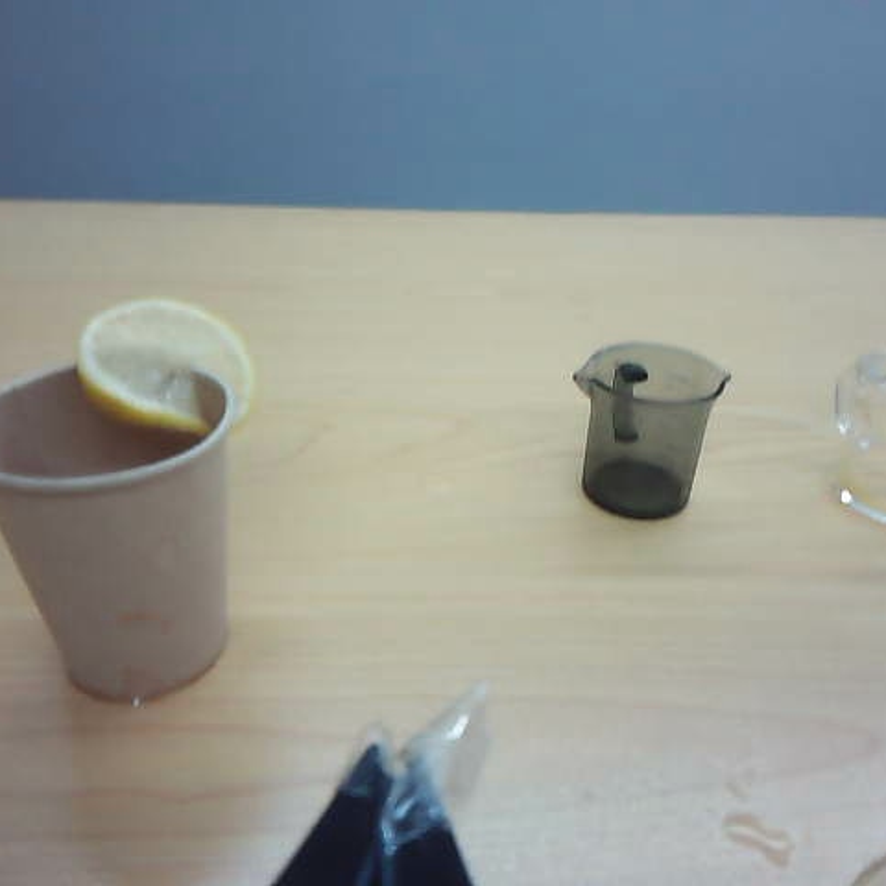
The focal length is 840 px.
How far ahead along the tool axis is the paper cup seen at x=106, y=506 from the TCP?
5 inches

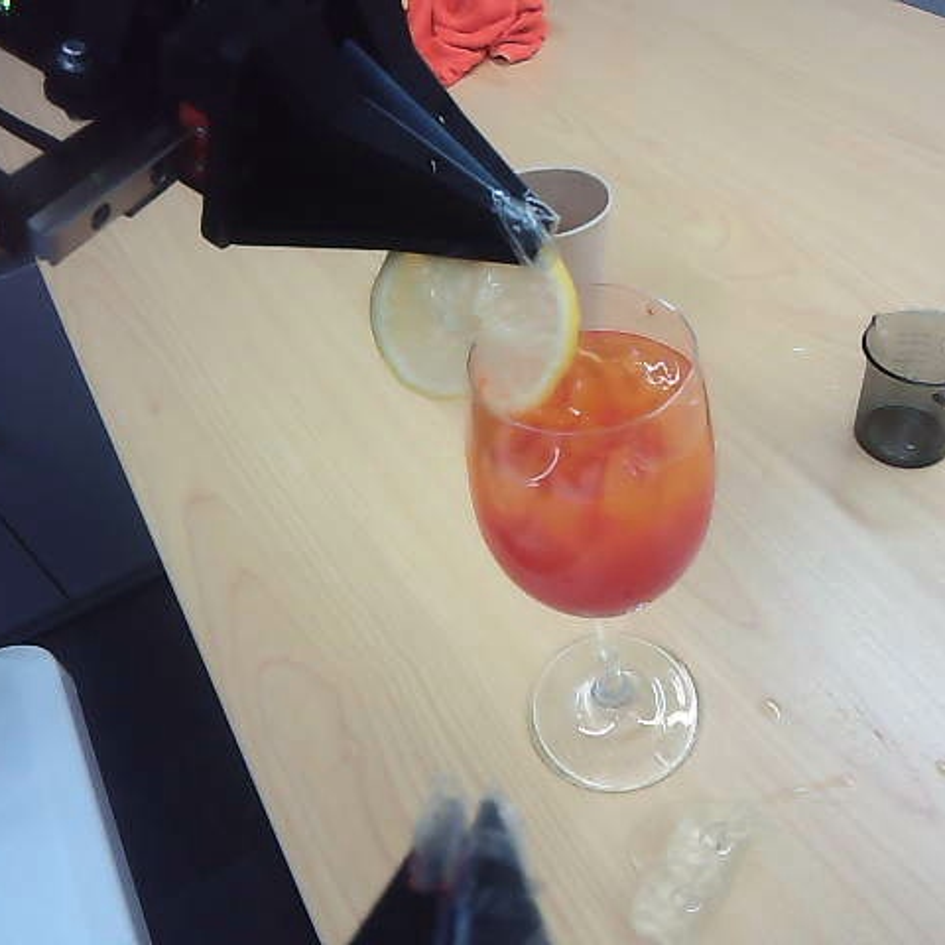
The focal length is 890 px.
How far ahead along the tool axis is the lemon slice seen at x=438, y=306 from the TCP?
7 inches

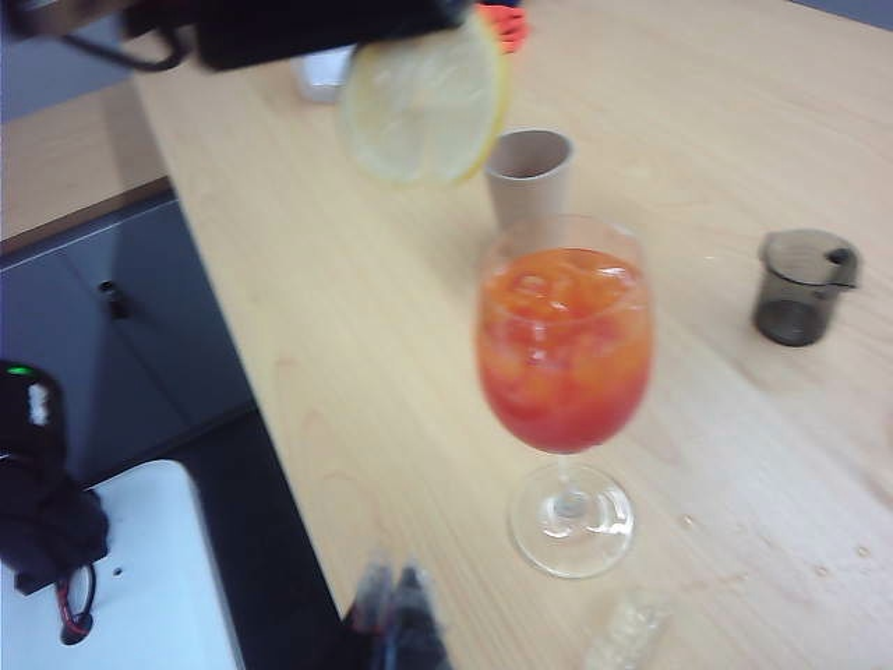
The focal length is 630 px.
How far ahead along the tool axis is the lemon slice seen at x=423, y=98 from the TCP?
6 inches

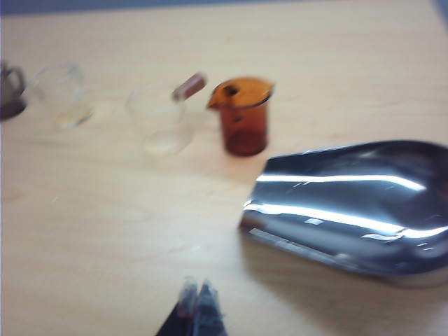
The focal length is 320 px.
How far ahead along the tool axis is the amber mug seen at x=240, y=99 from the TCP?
10 inches

